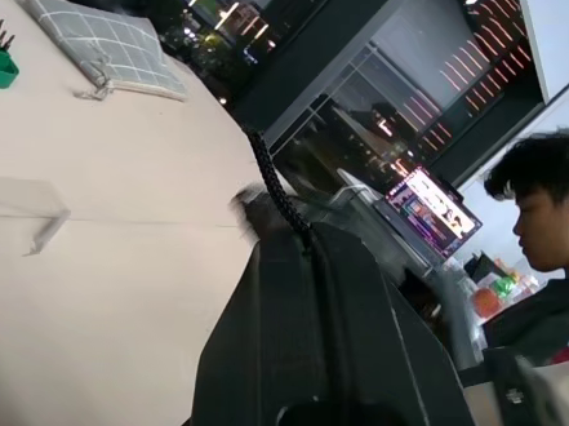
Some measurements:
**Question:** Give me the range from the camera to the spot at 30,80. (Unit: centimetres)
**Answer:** ~38.7 centimetres

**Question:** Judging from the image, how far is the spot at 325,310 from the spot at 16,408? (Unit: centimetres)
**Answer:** ~15.8 centimetres

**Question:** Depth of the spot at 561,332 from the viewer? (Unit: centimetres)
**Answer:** ~78.0 centimetres

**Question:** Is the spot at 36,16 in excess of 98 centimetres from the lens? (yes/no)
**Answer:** No

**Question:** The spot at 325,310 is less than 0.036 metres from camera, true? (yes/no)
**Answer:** No

